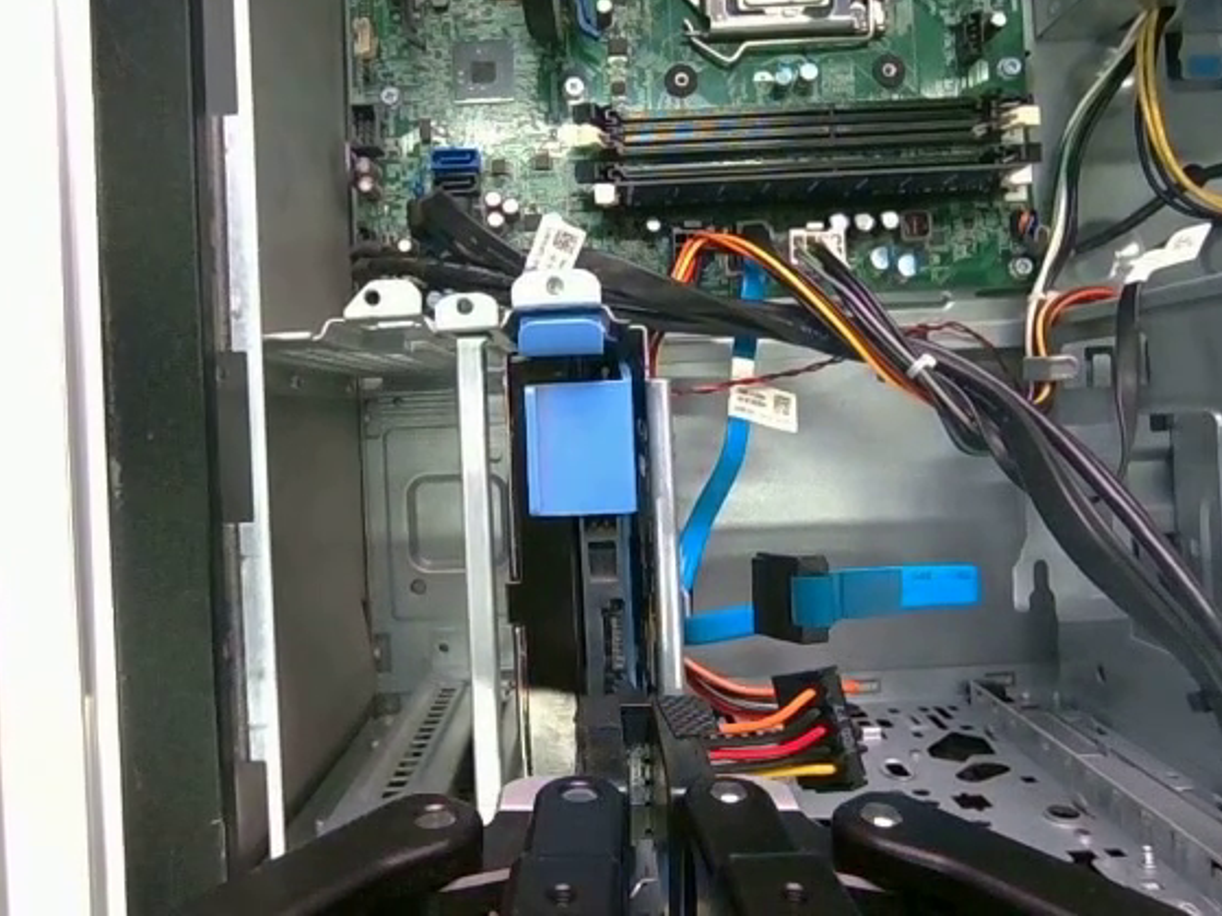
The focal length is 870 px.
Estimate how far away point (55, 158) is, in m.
0.34
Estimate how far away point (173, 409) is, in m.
0.15
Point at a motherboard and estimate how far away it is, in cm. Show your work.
Position in the image: (648, 53)
Edges: (350, 78), (1026, 78)
Size in the image = 1026 - 350 = 676 px
True size ≈ 24.4 cm
Depth = focal length · true size / size in the image = 870 · 24.4 / 676 = 31.4 cm
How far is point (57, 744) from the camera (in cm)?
33.1
